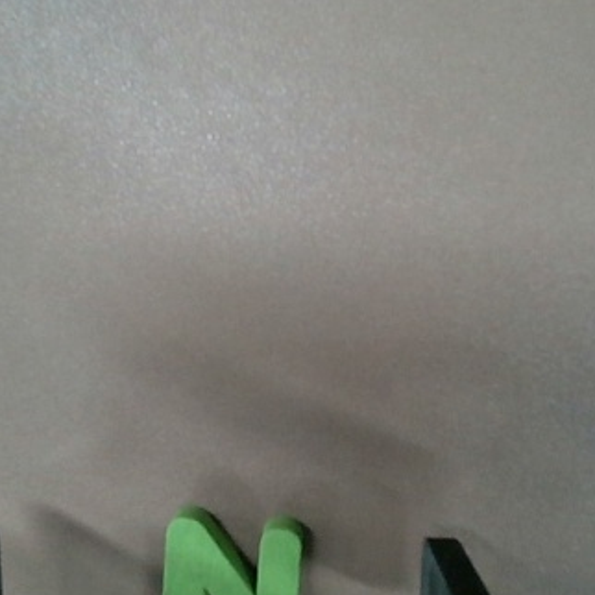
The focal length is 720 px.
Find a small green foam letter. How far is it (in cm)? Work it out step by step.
Location: (204, 560)
Endpoints: (165, 580), (298, 594)
Size in the image = √((298 − 165)² + (594 − 580)²) = 134 px
Real size ≈ 2.9 cm
Distance = focal length × real size ÷ size in the image = 720 × 2.9 ÷ 134 = 15.6 cm
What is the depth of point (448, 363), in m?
0.151
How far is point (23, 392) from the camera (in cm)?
16.3
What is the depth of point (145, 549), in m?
0.163
